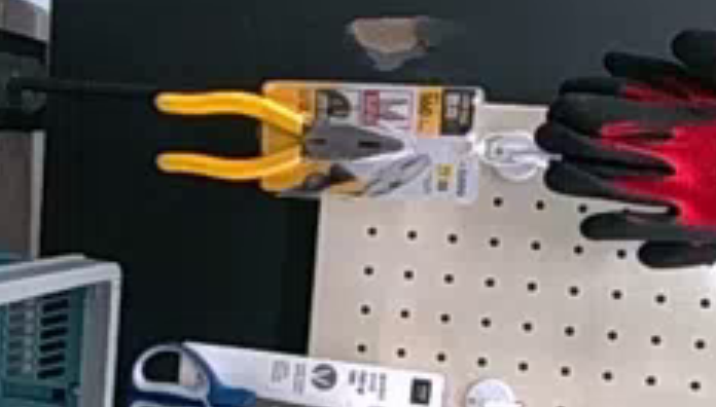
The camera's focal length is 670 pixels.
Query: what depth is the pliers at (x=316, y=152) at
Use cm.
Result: 42 centimetres or so.
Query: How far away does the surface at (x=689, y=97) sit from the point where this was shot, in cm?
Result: Around 40 centimetres.
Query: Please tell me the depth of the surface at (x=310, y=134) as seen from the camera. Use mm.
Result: It's roughly 420 millimetres from the lens.
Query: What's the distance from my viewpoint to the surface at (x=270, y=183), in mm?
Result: I'd say 431 millimetres.
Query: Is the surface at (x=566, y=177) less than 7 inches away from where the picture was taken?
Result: No.
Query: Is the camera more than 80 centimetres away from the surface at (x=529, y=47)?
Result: No.
